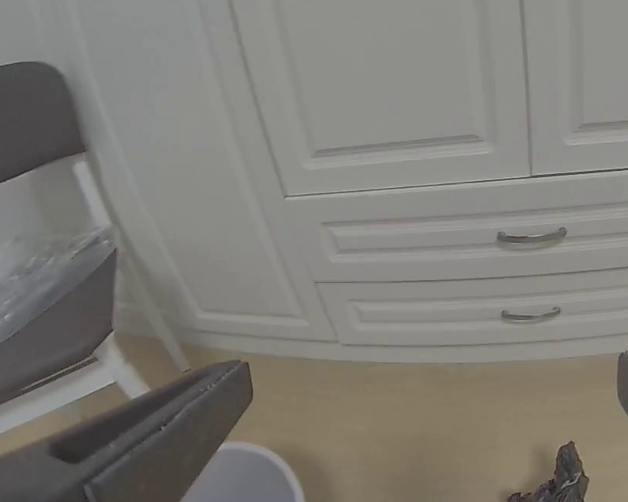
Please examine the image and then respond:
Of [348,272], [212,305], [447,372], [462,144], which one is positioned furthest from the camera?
[212,305]

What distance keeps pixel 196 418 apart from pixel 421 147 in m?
0.529

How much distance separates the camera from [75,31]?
643mm

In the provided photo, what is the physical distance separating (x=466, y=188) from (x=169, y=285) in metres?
0.727

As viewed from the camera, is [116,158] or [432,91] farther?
[116,158]

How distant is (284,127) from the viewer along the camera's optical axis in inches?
23.79

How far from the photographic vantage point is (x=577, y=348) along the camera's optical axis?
69.1 cm

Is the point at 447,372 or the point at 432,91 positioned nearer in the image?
the point at 432,91

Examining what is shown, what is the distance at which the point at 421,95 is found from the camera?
1.632 ft

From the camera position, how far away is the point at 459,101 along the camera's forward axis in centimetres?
48.3

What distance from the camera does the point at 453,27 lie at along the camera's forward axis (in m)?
0.426

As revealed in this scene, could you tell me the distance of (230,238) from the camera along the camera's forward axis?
797 millimetres

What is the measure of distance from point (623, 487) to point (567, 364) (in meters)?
0.278

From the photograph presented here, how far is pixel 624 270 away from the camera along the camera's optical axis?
543mm

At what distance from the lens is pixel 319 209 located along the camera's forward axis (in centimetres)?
67.0

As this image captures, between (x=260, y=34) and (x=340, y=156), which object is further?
(x=340, y=156)

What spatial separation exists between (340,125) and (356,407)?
0.576 metres

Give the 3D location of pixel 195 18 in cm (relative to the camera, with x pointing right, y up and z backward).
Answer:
(-19.6, 33.5, -54.6)

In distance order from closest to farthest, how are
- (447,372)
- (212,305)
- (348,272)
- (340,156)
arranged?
1. (340,156)
2. (348,272)
3. (447,372)
4. (212,305)

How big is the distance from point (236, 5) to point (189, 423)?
1.901 feet

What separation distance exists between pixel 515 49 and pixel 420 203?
269 mm

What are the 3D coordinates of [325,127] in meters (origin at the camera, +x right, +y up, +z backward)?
(0.013, 0.181, -0.580)

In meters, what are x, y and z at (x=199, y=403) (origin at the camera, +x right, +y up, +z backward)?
(-0.024, -0.031, -0.082)
